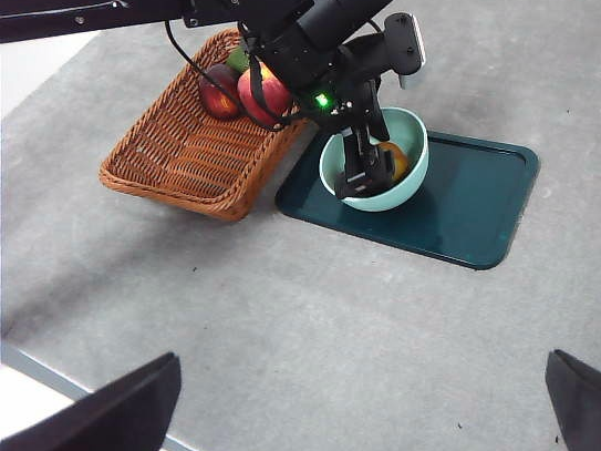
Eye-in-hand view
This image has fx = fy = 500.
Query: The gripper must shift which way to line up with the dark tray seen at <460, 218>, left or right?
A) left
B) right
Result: B) right
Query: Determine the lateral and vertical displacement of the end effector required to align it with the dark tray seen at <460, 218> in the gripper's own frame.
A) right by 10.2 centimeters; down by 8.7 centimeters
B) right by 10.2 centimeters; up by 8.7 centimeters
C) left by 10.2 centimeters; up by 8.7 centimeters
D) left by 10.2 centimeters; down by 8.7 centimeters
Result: A) right by 10.2 centimeters; down by 8.7 centimeters
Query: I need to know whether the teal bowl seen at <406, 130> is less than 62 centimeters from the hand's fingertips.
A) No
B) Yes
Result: B) Yes
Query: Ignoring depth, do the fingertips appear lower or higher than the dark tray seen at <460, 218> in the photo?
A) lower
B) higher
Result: A) lower
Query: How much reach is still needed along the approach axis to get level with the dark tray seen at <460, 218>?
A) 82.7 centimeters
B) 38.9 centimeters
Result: B) 38.9 centimeters
